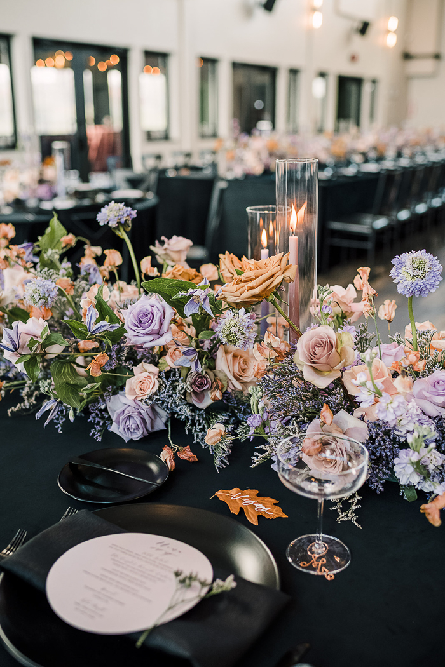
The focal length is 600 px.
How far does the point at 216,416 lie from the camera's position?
1074 mm

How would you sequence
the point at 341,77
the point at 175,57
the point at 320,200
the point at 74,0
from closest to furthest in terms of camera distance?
the point at 320,200, the point at 74,0, the point at 175,57, the point at 341,77

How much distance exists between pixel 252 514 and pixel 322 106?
45.3 feet

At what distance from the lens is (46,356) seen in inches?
40.5

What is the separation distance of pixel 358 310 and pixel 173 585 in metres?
0.55

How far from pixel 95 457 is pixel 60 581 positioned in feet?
1.07

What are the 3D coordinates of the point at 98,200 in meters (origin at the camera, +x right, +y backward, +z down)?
(-0.72, -3.47, -0.77)

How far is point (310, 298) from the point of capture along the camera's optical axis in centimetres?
105

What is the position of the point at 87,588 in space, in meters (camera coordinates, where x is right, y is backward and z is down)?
(-0.14, -0.64, 0.27)

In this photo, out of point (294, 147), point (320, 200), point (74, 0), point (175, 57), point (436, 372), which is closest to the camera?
point (436, 372)

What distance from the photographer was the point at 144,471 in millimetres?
942

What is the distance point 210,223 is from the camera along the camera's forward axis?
3818 mm

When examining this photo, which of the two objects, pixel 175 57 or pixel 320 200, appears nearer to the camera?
pixel 320 200

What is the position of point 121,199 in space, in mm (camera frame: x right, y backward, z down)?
(-516, -3082, -688)

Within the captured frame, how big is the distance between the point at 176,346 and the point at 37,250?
46 cm

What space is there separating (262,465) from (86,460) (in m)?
0.28

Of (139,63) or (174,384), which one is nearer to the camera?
(174,384)

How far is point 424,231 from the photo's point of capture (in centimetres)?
778

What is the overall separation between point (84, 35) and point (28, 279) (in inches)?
309

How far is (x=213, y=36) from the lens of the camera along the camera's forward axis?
9.82m

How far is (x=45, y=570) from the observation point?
670 mm

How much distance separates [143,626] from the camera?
588mm

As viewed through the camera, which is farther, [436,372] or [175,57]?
[175,57]
